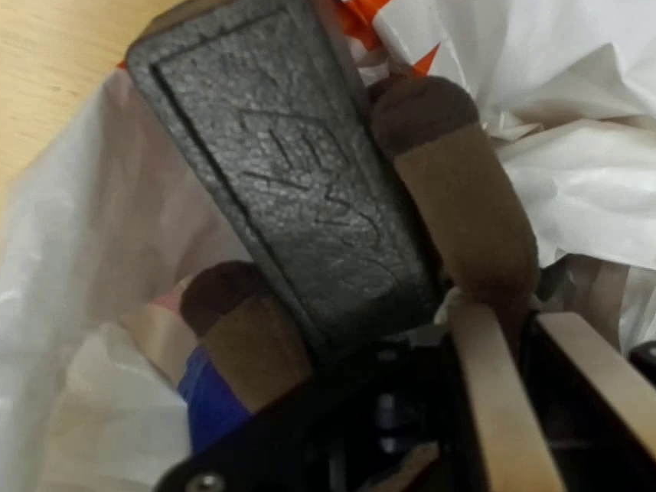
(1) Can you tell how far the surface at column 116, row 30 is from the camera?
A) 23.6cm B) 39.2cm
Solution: A)
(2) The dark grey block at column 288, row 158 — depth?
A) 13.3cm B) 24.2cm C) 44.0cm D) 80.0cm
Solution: A)
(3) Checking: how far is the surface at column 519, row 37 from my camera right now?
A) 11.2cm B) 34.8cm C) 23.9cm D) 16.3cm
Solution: D)
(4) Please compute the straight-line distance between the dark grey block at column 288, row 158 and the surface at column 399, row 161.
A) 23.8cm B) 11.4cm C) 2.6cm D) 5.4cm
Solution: C)
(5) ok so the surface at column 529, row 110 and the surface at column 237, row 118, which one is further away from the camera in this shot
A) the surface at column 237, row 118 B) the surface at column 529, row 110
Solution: B)
